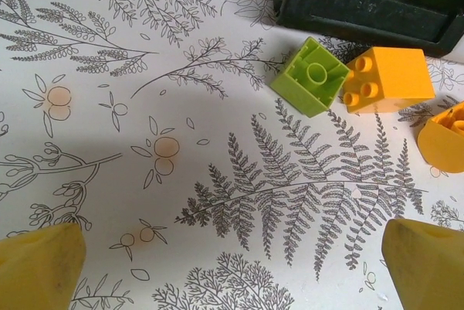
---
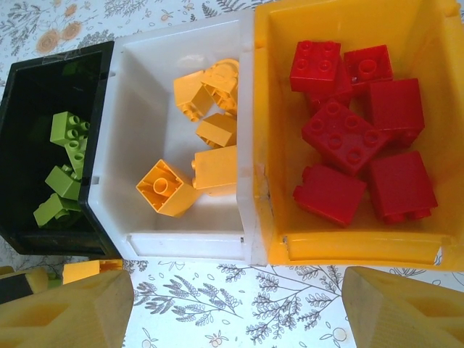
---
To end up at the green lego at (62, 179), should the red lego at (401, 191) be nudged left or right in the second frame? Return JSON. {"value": "left"}
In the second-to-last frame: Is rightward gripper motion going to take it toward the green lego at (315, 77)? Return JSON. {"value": true}
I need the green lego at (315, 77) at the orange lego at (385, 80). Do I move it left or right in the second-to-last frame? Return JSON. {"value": "right"}
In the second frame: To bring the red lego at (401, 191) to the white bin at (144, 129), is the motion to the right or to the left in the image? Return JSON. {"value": "left"}
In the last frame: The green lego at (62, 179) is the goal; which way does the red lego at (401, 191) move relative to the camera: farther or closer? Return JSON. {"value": "farther"}
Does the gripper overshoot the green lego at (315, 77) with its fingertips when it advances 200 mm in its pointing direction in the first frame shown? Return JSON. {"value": true}
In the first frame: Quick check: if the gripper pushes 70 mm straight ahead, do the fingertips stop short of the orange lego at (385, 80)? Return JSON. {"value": true}
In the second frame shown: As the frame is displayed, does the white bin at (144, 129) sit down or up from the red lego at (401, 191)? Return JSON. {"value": "up"}
